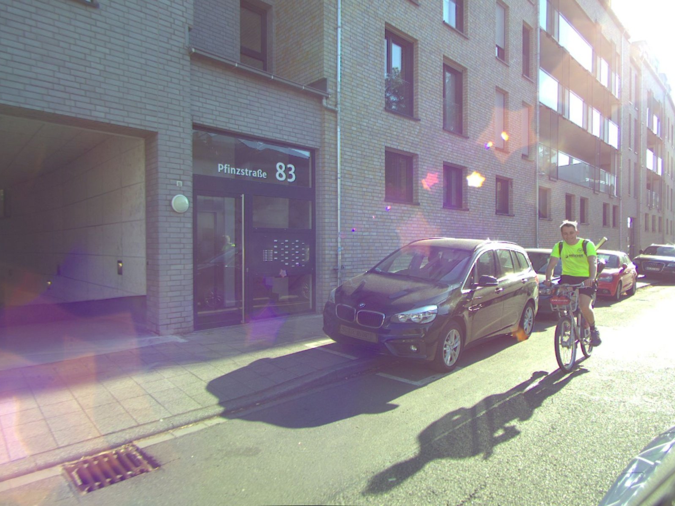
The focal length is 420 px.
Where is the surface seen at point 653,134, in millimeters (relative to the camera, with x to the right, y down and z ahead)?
(25267, -9185, 35132)

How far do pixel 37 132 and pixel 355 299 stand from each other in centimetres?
686

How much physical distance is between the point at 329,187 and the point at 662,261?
745 inches

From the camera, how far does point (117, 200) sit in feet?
24.7

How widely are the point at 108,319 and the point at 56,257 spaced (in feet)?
16.2

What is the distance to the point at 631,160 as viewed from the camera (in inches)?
1085

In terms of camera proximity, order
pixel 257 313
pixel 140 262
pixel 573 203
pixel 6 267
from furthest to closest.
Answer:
pixel 573 203 → pixel 6 267 → pixel 257 313 → pixel 140 262

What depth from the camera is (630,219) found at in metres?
27.3

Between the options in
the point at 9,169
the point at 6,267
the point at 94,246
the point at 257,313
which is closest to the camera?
the point at 257,313

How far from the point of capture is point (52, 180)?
36.6 ft

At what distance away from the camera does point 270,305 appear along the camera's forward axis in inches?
378

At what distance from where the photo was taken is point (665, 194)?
3598cm

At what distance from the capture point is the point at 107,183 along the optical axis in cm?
792

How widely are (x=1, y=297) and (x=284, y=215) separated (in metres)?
12.3

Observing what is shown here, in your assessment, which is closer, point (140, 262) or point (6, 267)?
point (140, 262)

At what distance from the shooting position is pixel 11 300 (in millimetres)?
13939

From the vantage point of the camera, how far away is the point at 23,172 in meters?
11.7

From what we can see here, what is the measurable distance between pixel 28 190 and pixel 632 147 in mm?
32270

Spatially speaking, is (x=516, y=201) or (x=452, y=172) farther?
(x=516, y=201)

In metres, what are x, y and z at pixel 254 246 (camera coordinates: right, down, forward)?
(-1.55, -0.11, 7.65)

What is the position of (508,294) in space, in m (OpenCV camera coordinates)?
(2.56, 0.60, 6.50)

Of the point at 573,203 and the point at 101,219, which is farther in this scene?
the point at 573,203

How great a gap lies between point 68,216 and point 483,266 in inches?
388
